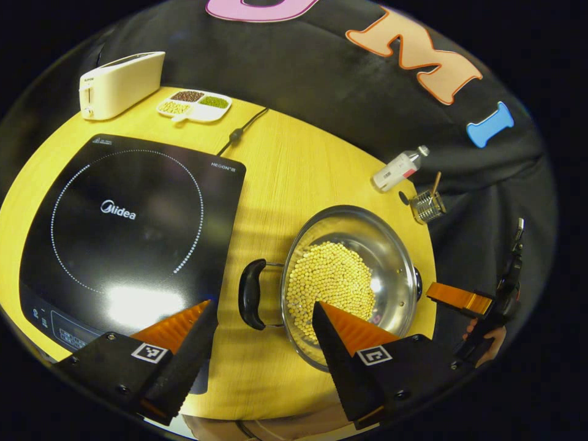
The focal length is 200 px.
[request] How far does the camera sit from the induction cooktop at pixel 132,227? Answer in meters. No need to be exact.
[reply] 0.15m.
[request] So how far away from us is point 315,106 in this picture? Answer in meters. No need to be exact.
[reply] 0.46m.
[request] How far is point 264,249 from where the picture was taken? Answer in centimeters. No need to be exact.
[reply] 27cm.
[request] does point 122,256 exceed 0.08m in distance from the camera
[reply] Yes.
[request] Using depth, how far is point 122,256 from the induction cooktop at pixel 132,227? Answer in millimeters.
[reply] 37mm.
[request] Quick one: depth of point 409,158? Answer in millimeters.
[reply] 378mm.
